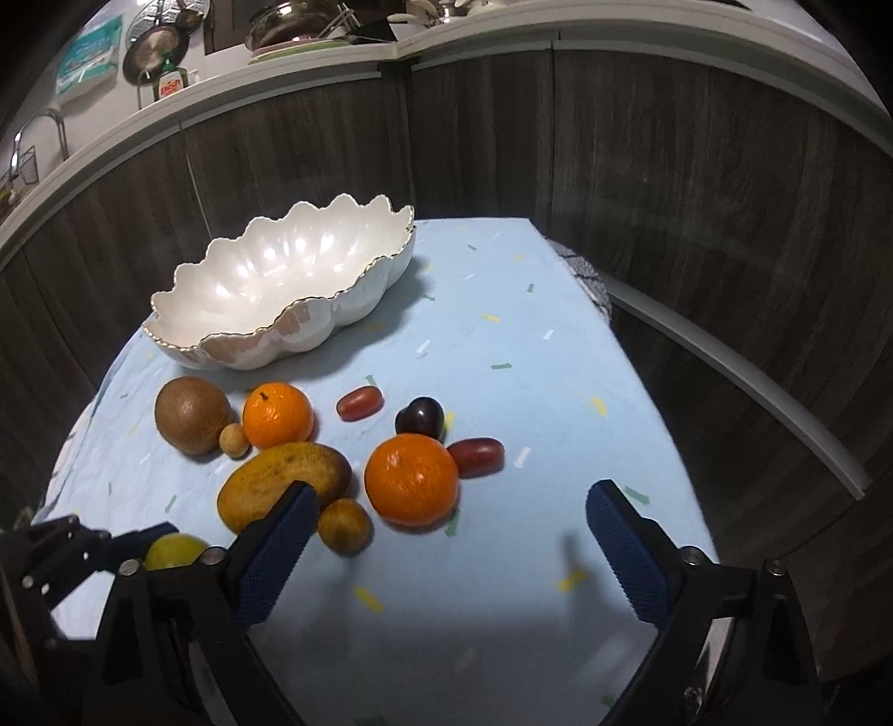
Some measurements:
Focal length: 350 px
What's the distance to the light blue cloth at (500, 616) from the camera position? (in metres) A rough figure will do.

I'd say 0.12 metres.

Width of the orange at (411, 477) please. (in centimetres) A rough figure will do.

I'd put it at 4 centimetres.

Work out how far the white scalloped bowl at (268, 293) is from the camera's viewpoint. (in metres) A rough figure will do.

Depth: 0.34 metres.

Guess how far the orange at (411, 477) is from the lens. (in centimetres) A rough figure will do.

Somewhere near 14 centimetres.

